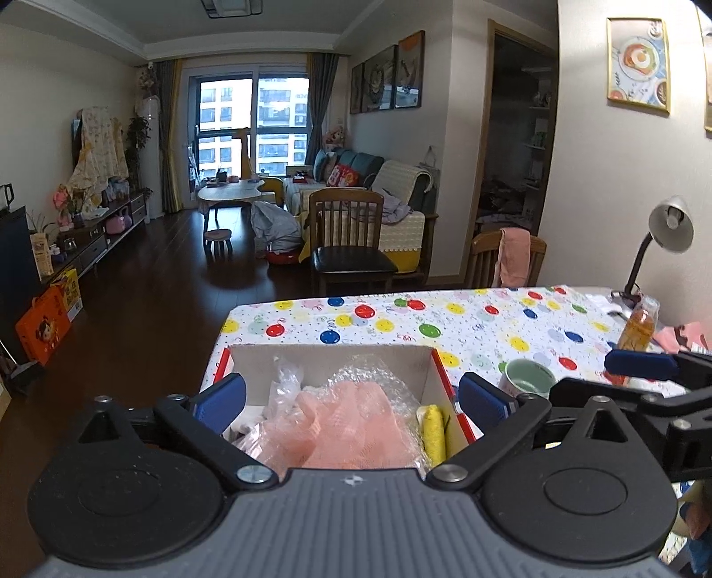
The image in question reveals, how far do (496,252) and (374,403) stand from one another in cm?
125.8

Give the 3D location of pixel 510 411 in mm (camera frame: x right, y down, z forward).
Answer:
(48, 35, 89)

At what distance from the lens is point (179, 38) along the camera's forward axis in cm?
295.2

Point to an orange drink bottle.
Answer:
(641, 324)

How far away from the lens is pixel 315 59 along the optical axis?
392.0 centimetres

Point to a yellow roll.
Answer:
(434, 434)

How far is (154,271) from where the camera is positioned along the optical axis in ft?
8.43

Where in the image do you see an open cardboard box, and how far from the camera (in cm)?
(334, 360), 44.1 cm

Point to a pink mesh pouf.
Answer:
[347,427]

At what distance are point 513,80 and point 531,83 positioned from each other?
0.39m

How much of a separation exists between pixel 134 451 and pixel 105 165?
3.99m

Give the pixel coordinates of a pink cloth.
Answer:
(681, 335)

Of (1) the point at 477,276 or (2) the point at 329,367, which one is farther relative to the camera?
(1) the point at 477,276

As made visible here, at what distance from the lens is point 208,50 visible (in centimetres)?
319.5

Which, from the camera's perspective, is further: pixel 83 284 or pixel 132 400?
pixel 83 284

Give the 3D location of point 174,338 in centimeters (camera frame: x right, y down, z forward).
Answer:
(-105.8, 24.5, 178.0)

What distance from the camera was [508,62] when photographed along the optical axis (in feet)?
8.73

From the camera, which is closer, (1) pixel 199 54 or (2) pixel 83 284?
(2) pixel 83 284

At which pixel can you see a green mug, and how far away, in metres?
[527, 378], 0.476 metres

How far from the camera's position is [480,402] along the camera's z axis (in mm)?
107

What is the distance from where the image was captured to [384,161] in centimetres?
284.6

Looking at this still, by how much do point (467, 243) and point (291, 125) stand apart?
349.7 centimetres

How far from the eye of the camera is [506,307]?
30.77 inches
